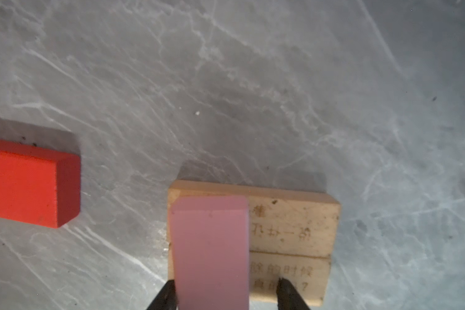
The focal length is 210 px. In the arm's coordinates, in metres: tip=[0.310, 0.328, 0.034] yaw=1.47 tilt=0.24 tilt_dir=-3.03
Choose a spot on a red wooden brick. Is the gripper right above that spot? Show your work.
Red wooden brick: at (2, 181)
Where the gripper would land: (225, 290)
Error right in the image: about -0.096 m
Error up in the image: about 0.047 m
Image right, in the arm's axes = (cos(yaw), sin(yaw)) = (cos(1.47), sin(1.47)) = (0.101, 0.995)
Image up, in the arm's axes = (-sin(yaw), cos(yaw)) = (-0.995, 0.101)
Move = error right * image right + error up * image up = -0.096 * (0.101, 0.995) + 0.047 * (-0.995, 0.101) = (-0.056, -0.091) m
Goal = tip + move = (0.310, 0.328) + (-0.056, -0.091) = (0.254, 0.237) m
Length of the move = sqrt((-0.056)^2 + (-0.091)^2) = 0.107 m
Lined up (within 0.02 m)? 0.107 >= 0.02, so no
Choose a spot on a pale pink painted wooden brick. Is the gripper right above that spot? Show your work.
Pale pink painted wooden brick: at (210, 271)
Where the gripper would land: (225, 290)
Error right in the image: about -0.006 m
Error up in the image: about 0.018 m
Image right, in the arm's axes = (cos(yaw), sin(yaw)) = (cos(1.47), sin(1.47)) = (0.101, 0.995)
Image up, in the arm's axes = (-sin(yaw), cos(yaw)) = (-0.995, 0.101)
Move = error right * image right + error up * image up = -0.006 * (0.101, 0.995) + 0.018 * (-0.995, 0.101) = (-0.019, -0.004) m
Goal = tip + move = (0.310, 0.328) + (-0.019, -0.004) = (0.291, 0.324) m
Length of the move = sqrt((-0.019)^2 + (-0.004)^2) = 0.019 m
Lined up (within 0.02 m)? 0.019 < 0.02, so yes
